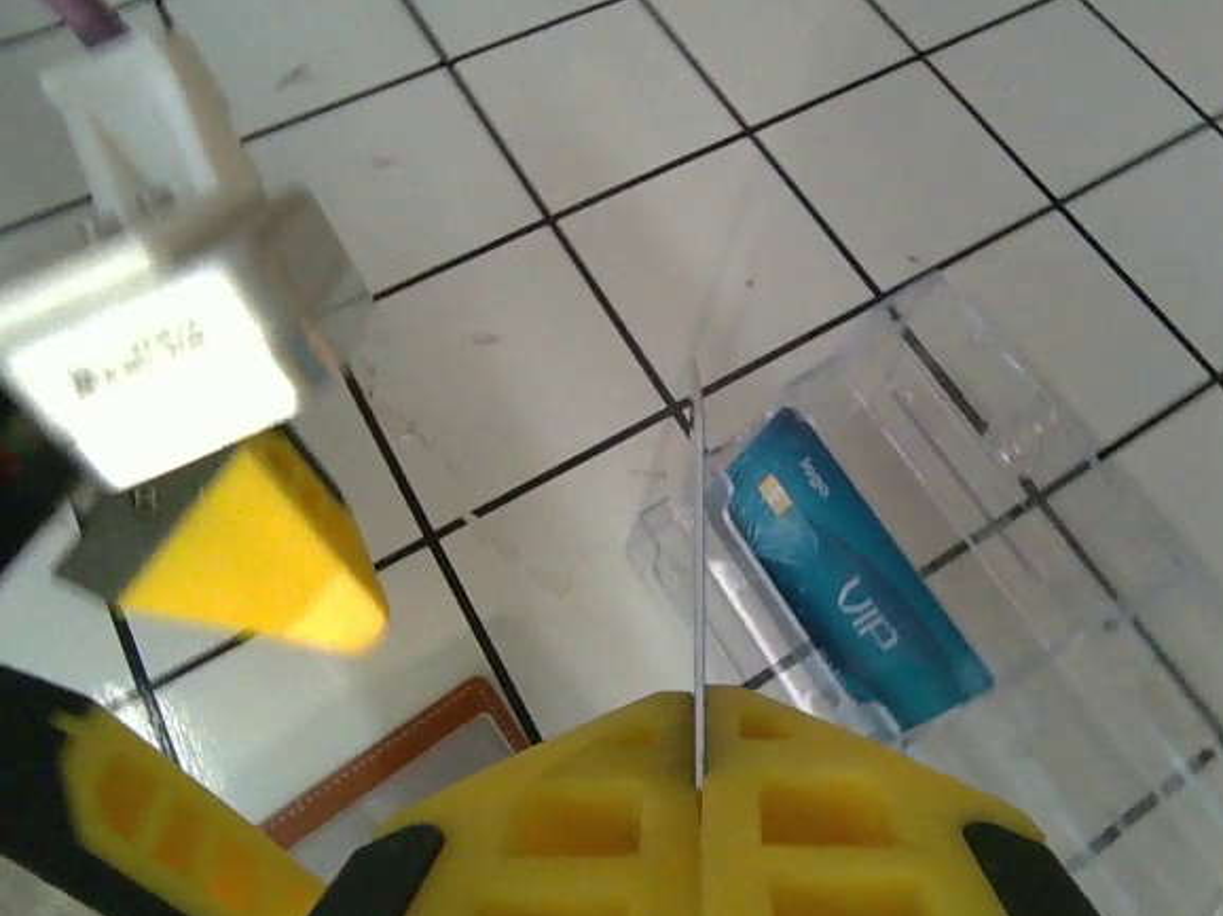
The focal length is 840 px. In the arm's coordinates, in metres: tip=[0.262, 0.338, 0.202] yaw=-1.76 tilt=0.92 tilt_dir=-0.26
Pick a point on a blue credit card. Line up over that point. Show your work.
Blue credit card: pixel (862, 603)
Where the gripper would land: (640, 801)
Offset right in the picture ≈ 0.060 m
Offset up in the picture ≈ 0.048 m
Picture right, in the arm's axes = (cos(yaw), sin(yaw)) = (cos(-1.76), sin(-1.76)) = (-0.188, -0.982)
Picture up, in the arm's axes = (-sin(yaw), cos(yaw)) = (0.982, -0.188)
Move = offset right × picture right + offset up × picture up = 0.060 × (-0.188, -0.982) + 0.048 × (0.982, -0.188) = (0.036, -0.068) m
New position = tip + move = (0.262, 0.338) + (0.036, -0.068) = (0.298, 0.270) m
Distance to move = √(0.036² + (-0.068)²) = 0.077 m
Lined up before the move (within 0.02 m)? 0.077 ≥ 0.02, so no
